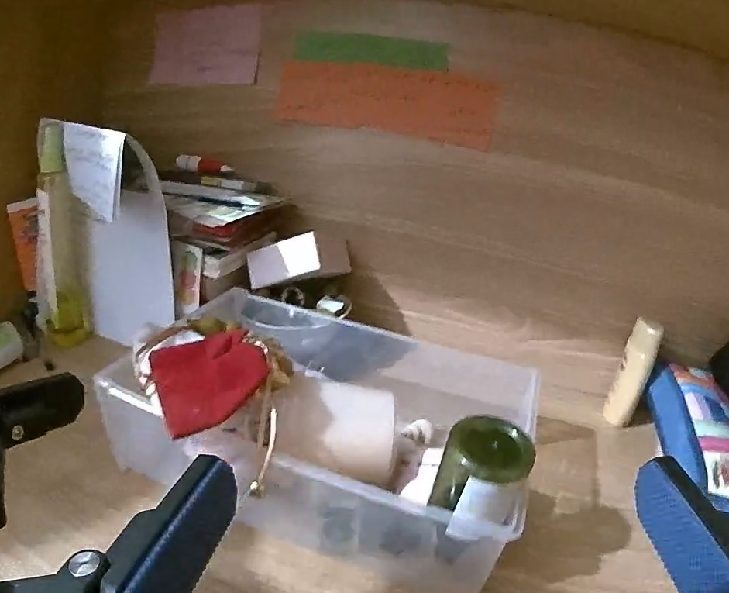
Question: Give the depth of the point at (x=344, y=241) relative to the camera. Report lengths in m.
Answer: 0.466

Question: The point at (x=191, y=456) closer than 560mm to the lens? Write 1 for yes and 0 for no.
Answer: 1

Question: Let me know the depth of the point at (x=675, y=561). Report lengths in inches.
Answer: 2.8

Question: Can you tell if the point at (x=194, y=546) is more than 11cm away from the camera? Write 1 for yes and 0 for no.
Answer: 0

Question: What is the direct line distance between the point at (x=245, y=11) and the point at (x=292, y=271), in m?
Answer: 0.279

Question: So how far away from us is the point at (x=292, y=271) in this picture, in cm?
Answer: 41.2

